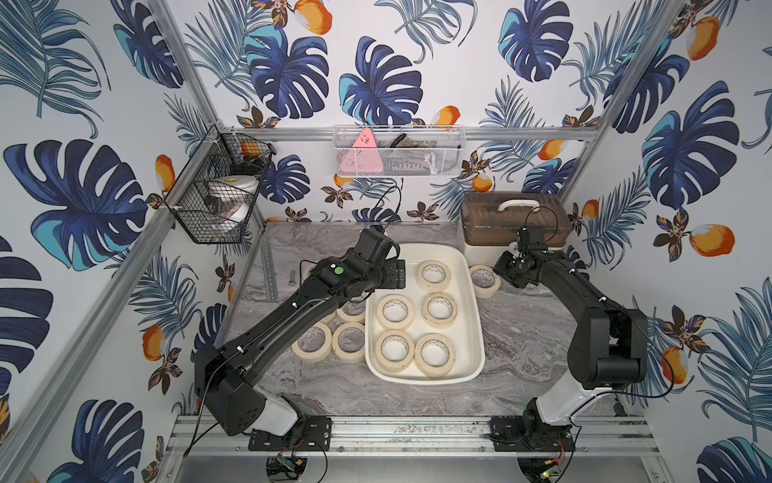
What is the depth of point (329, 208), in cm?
121.2
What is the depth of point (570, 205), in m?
1.123
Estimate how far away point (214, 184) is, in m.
0.795
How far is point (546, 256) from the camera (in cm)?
66.7
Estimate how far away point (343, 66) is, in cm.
81.3
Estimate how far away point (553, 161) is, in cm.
104.0
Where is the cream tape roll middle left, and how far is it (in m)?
(395, 311), 0.973 m
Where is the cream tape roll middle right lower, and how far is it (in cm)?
(439, 310), 97.5 cm
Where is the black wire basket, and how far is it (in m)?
(214, 193), 0.820 m
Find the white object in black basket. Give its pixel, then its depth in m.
(226, 196), 0.823 m
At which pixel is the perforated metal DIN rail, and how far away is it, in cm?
(265, 244), 117.7 cm
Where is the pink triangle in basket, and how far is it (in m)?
(364, 157), 0.899 m
